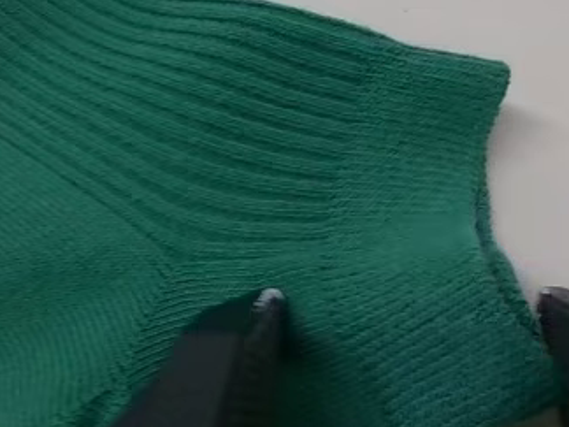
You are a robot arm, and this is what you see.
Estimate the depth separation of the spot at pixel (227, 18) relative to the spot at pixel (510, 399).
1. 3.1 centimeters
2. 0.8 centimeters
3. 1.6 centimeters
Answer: 1
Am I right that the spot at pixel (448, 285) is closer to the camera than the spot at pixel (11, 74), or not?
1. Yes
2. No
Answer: 1
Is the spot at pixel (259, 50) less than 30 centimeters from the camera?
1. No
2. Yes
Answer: 2
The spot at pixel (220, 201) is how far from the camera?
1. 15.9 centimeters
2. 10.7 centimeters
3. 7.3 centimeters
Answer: 2
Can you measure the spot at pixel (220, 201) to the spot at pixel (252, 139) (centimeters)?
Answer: 1.1 centimeters.
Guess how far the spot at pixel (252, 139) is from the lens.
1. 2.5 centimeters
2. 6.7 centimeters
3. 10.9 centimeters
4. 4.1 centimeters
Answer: 3
